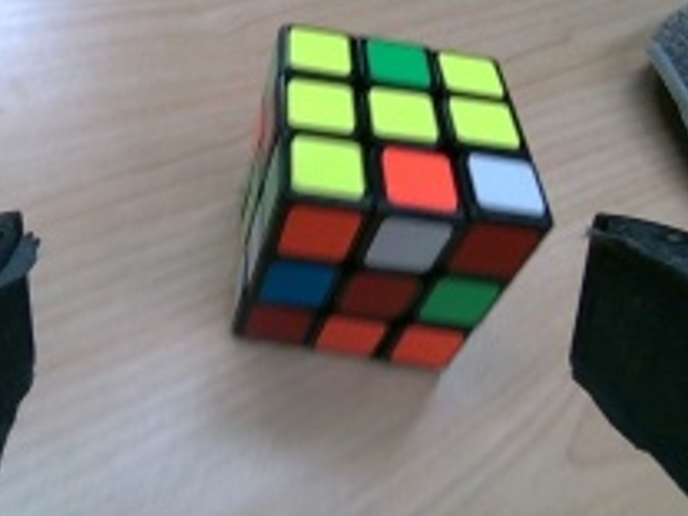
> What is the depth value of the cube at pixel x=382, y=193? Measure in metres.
The camera is 0.141 metres from the cube at pixel x=382, y=193.
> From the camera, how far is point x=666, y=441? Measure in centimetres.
Estimated at 9.2 centimetres.
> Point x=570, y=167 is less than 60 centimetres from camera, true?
Yep
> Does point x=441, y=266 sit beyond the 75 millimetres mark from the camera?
Yep
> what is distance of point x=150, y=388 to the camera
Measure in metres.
About 0.163 metres.
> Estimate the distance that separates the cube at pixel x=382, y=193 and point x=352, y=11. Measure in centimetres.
Around 16.6 centimetres.
